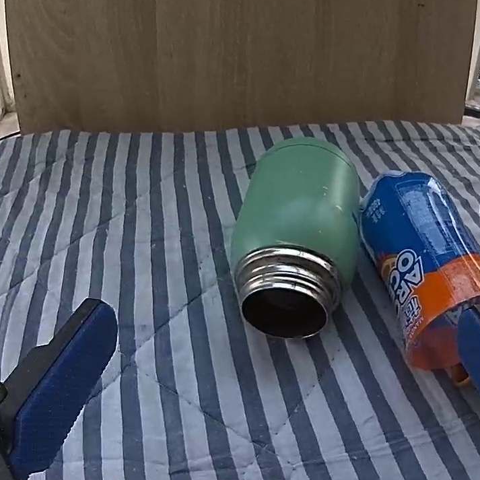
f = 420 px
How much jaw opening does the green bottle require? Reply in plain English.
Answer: The physical width of the green bottle comes out to 7.1 centimeters.
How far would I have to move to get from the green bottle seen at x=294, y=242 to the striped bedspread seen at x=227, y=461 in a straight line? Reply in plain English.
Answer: From the green bottle seen at x=294, y=242 to the striped bedspread seen at x=227, y=461 it is 11.4 centimeters.
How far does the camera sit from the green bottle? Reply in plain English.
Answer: The depth at the green bottle is 20.7 centimeters.
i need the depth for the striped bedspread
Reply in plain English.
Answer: The striped bedspread is at a depth of 15.8 centimeters.
